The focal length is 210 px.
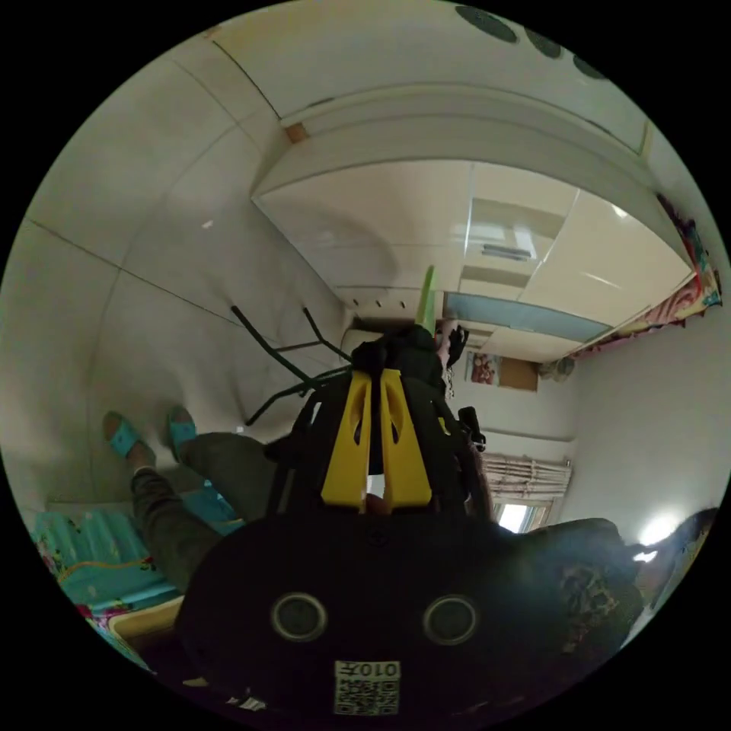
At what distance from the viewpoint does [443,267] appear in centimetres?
115.1

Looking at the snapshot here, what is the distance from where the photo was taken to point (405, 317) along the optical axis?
2.046 m

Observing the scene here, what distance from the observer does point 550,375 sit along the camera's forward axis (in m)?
2.209

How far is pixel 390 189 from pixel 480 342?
2.044m

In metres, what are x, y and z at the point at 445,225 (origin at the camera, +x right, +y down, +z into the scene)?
(0.362, -0.687, 0.820)

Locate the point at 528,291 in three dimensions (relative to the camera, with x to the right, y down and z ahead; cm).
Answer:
(104.2, -53.2, 110.1)

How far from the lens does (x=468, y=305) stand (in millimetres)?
1533

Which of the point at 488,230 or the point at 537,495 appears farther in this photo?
the point at 537,495

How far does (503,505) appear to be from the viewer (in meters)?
2.506

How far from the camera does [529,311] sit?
4.315ft

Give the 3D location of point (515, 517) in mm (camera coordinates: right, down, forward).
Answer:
(2402, 2364, 2505)

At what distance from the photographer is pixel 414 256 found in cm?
111.7

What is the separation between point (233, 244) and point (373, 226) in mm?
704

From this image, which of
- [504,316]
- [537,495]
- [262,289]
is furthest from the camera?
[537,495]

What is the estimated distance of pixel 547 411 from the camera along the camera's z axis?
8.050 feet

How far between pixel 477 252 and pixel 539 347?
5.473 ft

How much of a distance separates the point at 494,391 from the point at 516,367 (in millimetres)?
494

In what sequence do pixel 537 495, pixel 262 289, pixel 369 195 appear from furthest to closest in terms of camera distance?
pixel 537 495, pixel 262 289, pixel 369 195

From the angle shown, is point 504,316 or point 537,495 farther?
point 537,495

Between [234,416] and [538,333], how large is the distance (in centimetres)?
247.5

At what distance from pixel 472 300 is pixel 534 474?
249.7cm

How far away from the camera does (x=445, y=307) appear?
5.428 ft

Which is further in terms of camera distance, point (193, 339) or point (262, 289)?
point (262, 289)
